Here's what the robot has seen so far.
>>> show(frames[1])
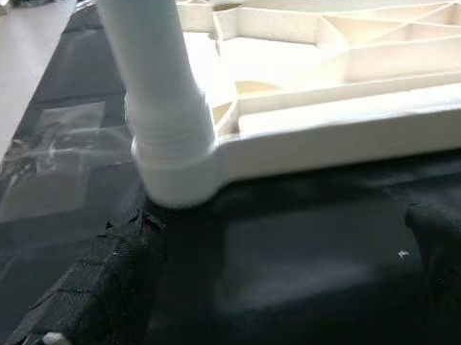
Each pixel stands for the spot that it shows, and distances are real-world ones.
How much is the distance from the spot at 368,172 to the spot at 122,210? 12.0 cm
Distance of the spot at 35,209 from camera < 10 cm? nope
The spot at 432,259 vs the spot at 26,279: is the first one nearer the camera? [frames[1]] yep
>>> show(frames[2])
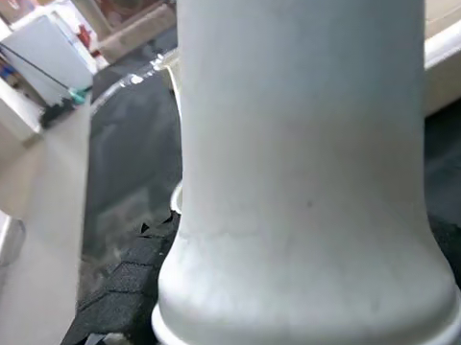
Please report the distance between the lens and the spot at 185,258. 6.3 cm
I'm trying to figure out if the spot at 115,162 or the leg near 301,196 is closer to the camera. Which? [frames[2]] the leg near 301,196
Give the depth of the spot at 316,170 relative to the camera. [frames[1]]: 19.3 cm
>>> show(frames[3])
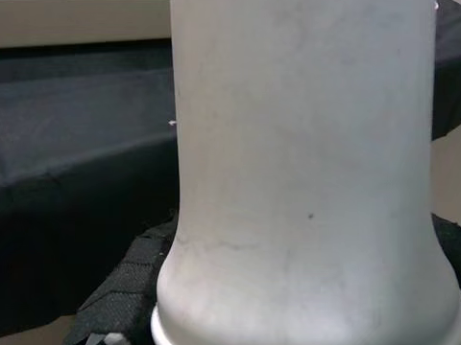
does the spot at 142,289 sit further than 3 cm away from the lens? yep
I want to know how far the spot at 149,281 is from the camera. 7.0 cm
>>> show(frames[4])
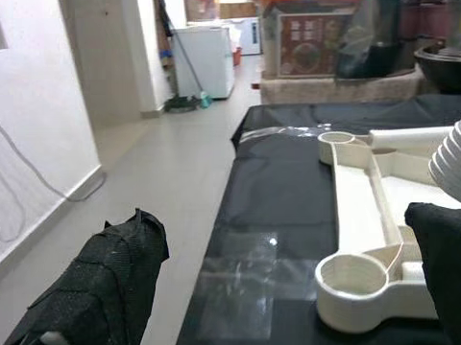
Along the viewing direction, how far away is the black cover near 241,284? 34.2 cm
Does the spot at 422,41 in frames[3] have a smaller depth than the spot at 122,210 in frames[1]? yep
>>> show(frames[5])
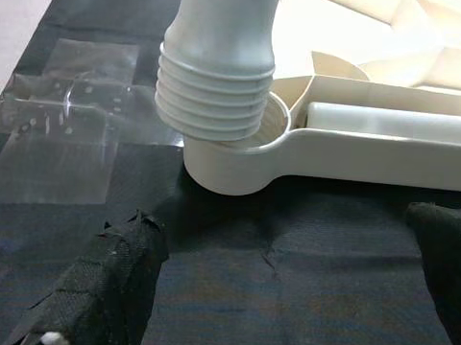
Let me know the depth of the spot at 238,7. 14.4 cm
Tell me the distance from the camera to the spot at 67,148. 21.8 cm
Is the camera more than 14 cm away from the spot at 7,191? yep
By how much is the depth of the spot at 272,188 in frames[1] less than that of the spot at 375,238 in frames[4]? 16.6 cm
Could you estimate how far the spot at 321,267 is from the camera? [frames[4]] 29.6 cm
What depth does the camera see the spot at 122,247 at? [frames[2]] 31.2 cm
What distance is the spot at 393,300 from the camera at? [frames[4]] 26.5 cm
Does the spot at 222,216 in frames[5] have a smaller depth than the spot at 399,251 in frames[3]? nope
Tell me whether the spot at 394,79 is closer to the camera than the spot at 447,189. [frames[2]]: yep
